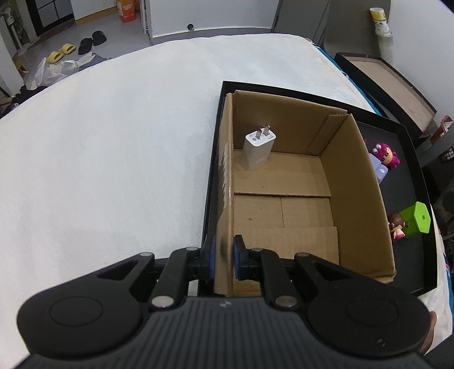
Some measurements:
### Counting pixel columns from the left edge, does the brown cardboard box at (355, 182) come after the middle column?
Yes

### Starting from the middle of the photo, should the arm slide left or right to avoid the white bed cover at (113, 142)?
Right

